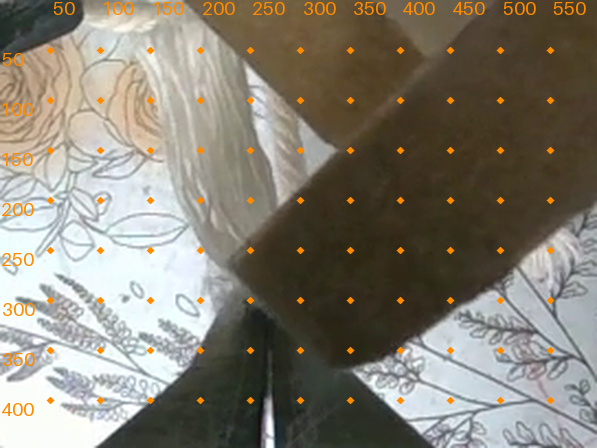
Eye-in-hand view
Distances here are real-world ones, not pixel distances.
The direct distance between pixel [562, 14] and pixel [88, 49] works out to 16.6 cm.
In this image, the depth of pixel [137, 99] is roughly 21.7 cm.
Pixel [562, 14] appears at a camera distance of 6.7 cm.
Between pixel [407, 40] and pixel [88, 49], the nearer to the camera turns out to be pixel [407, 40].
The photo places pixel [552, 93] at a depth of 6.9 cm.
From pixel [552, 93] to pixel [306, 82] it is 2.3 cm.
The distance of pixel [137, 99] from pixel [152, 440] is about 14.1 cm.
